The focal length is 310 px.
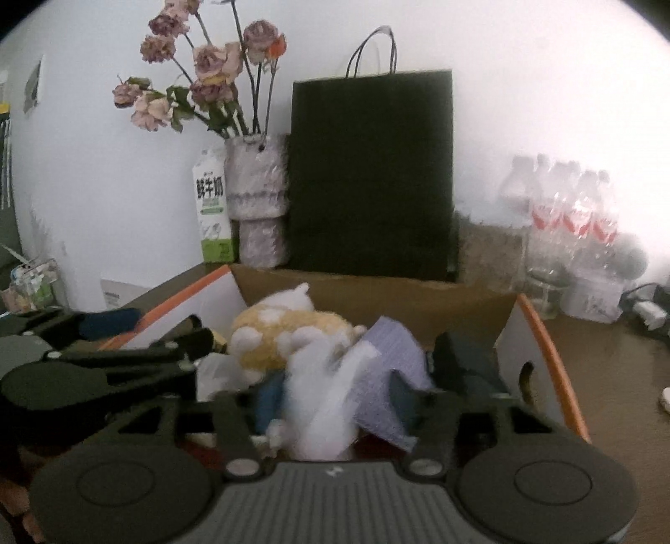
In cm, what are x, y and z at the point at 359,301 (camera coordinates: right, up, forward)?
(2.5, 0.1, 32.8)

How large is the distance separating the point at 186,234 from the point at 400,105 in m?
0.623

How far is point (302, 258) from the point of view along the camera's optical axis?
0.519 meters

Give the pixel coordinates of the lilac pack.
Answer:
(390, 364)

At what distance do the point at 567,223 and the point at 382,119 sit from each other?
334 millimetres

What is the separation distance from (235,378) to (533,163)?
0.533m

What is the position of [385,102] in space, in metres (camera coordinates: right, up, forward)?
(0.070, 0.284, 0.374)

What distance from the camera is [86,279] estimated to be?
1077 mm

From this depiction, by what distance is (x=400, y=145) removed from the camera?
0.389 metres

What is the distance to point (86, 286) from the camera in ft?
3.616

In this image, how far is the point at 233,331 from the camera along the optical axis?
23.4 cm

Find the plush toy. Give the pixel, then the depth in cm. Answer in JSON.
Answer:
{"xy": [285, 334], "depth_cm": 22.1}

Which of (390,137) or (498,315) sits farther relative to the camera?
(390,137)

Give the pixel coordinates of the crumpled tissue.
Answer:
(318,401)

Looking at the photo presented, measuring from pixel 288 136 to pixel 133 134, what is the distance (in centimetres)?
58.7

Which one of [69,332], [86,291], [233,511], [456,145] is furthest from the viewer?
[86,291]

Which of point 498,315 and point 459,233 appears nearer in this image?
point 498,315

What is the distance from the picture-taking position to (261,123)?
0.511 metres

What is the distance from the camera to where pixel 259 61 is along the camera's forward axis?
0.347m

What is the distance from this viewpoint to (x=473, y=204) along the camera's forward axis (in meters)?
0.459
